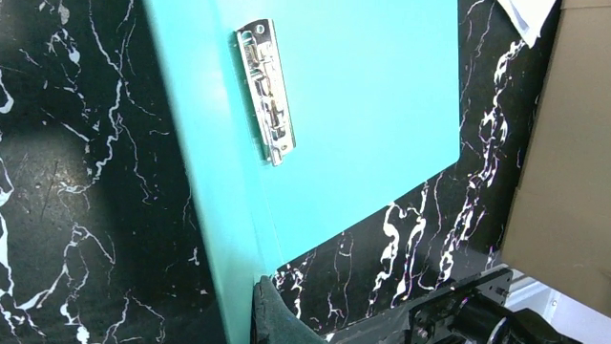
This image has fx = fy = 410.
the small metal clip depth from viewpoint (m) = 0.274
the small metal clip longest visible dimension (m) = 0.104
lens-to-paper distance (m) = 0.413
